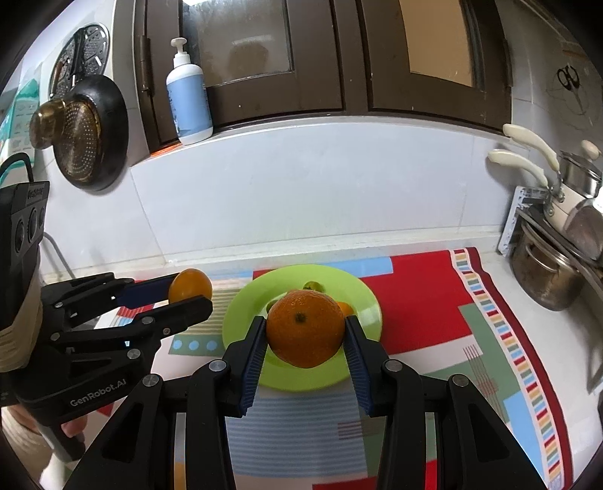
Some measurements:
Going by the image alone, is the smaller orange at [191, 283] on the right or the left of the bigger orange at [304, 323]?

left

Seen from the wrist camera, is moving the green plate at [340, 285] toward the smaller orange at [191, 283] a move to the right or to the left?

left

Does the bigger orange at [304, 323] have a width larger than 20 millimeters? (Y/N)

Y.

